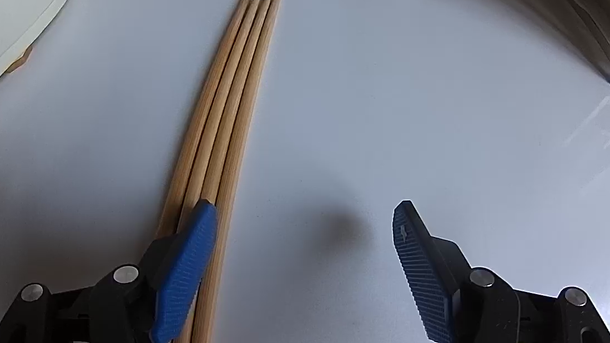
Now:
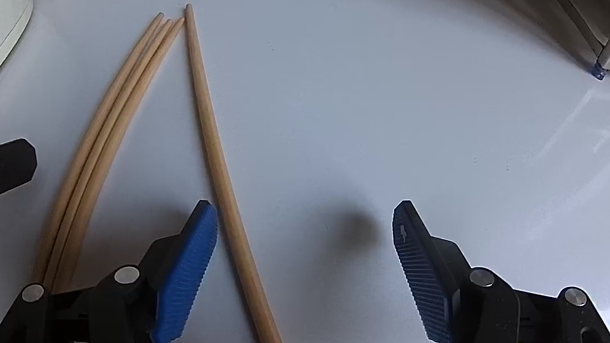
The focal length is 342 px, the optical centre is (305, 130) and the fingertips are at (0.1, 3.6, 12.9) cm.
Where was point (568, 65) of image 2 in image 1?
[589, 74]
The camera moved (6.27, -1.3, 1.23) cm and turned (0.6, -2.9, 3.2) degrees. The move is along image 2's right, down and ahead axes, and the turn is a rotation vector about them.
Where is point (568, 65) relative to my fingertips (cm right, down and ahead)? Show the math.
Match in image 1: (589, 74)
Lens distortion: too large to triangulate
Depth: about 18.5 cm
Right of the camera: about 18.5 cm
Down from the camera: about -4.5 cm
From the fingertips = (right, down, depth) - fingertips = (18.5, -4.5, 18.5) - (0.1, 3.6, 12.9) = (18.4, -8.1, 5.6) cm
Between the fingers? no
